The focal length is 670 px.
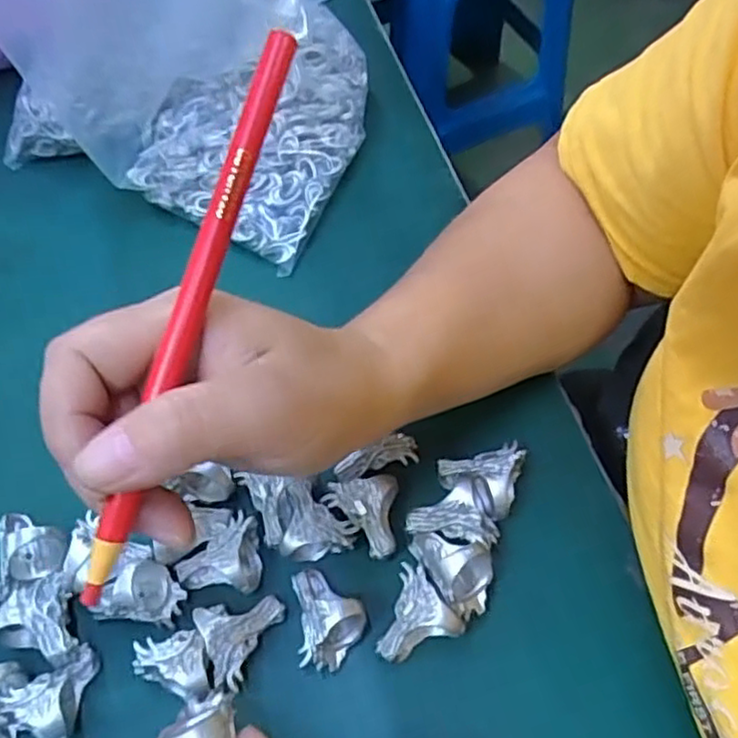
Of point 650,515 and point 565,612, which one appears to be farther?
point 565,612

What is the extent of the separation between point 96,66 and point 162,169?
0.247ft

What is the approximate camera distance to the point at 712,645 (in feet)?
0.76

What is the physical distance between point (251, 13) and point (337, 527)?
0.965 feet

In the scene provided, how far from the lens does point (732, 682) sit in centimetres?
22.3

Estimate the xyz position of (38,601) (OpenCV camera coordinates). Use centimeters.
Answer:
(-14.0, 9.9, 28.5)

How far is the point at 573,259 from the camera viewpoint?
0.30 metres

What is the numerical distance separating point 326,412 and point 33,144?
33.6 cm

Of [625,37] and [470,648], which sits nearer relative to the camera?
[470,648]

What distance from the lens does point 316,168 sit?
39.1 centimetres

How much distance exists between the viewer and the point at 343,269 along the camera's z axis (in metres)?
0.38

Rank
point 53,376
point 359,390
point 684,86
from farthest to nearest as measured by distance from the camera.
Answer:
point 684,86 > point 359,390 > point 53,376

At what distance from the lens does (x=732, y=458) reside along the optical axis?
0.748 ft

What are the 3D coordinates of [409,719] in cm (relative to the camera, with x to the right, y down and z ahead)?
(1.7, 14.6, 28.1)

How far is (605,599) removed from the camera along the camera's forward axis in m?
0.30

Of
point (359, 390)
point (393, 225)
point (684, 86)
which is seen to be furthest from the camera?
point (393, 225)

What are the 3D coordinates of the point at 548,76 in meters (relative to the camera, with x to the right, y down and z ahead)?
(0.300, -0.489, 1.122)

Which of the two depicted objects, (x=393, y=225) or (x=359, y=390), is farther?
(x=393, y=225)

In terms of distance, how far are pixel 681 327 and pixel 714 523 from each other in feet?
0.22

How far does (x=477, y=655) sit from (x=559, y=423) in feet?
0.38

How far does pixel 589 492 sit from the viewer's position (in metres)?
0.32

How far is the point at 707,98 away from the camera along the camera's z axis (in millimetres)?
231

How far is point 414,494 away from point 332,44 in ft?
0.94
